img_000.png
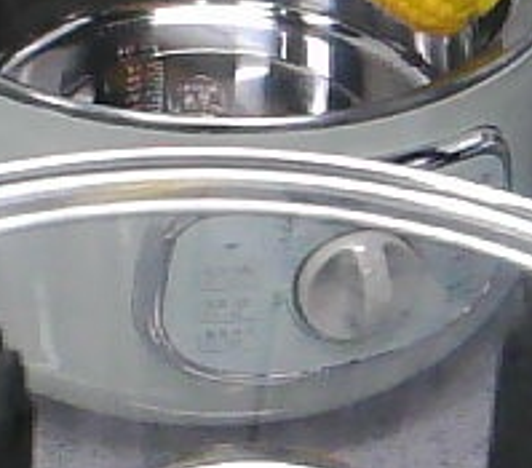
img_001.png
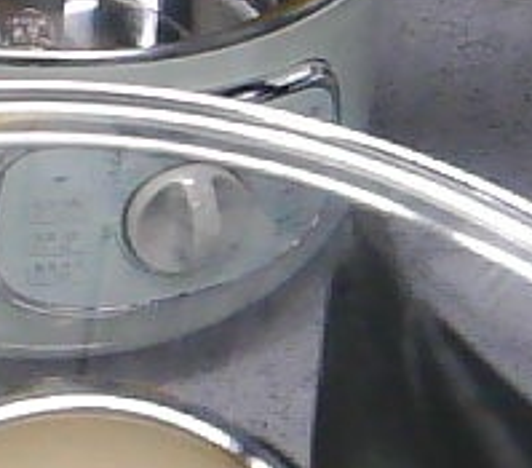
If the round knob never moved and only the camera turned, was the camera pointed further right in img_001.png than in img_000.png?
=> Yes
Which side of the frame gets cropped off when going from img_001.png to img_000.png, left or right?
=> Right
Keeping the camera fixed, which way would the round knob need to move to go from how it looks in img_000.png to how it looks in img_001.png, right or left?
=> Left
